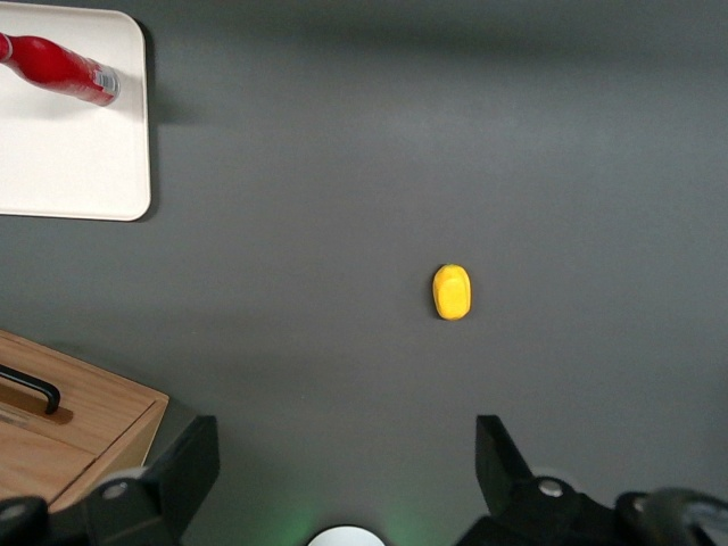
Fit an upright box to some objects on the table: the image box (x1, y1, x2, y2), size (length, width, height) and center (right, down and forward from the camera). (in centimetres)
yellow computer mouse: [432, 264, 471, 321], [7.6, 5.2, 4.3], [12.3, 2.5, 62.8] cm

